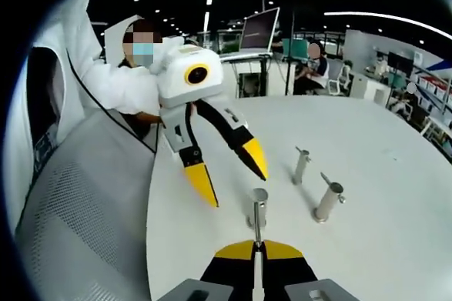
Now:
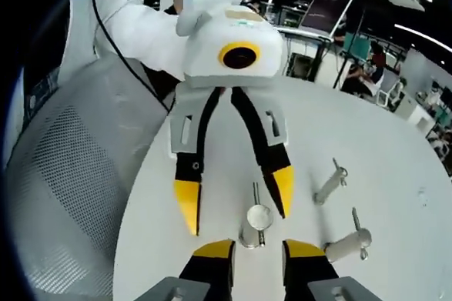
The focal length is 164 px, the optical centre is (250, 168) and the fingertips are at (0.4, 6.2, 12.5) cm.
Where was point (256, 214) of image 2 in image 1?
[255, 193]
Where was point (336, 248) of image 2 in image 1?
[323, 208]
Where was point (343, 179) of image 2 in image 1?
[308, 157]
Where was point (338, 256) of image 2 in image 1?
[328, 213]
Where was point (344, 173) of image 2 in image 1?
[307, 153]
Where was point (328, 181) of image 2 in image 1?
[298, 164]
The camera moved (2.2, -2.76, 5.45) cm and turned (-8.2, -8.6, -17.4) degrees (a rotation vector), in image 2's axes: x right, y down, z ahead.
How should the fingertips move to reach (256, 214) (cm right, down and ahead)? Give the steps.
In image 1: (255, 193)
Lens distortion: small
Corrected for the turn = (255, 193) rotated by (8.2, 8.6, 17.4) degrees = (275, 174)
Disparity in y = 174 - 214 = -40 px
Pixels from centre = 174 - 168 = 6 px
Depth = (focal length × move down - pixels from centre × move ahead) / disparity = (164 × (-2.76) - 6 × 5.45) / (-40) = (-452.64 - 32.7) / (-40) = -485.34 / (-40) = 12.1 cm
Right of the camera = (x - centre x) × depth / focal length = (256 - 250) × 12.1 / 164 = 0.4 cm
Down from the camera = (y - centre y) × depth / focal length = (214 - 168) × 12.1 / 164 = 3.4 cm
From the fingertips = (right, down, depth) - fingertips = (0.4, 3.4, 12.1) - (0.4, 6.2, 12.5) = (0.0, -2.8, -0.4) cm
Between the fingers? no
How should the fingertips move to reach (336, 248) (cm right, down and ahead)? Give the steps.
In image 1: (323, 208)
Lens distortion: too large to triangulate
Depth by eye ≈ 13.8 cm
Right of the camera ≈ 9.0 cm
Down from the camera ≈ 8.3 cm
From the fingertips = (right, down, depth) - fingertips = (9.0, 8.3, 13.8) - (0.4, 6.2, 12.5) = (8.6, 2.1, 1.3) cm
Between the fingers? no
